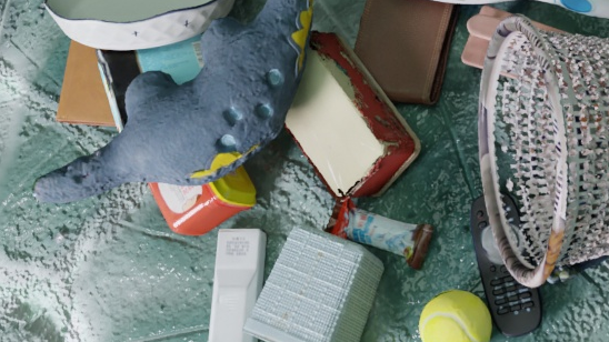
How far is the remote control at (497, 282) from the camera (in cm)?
95.3
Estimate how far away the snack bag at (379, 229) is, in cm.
99.6
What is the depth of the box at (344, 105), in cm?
101.0
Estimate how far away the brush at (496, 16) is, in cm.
99.1
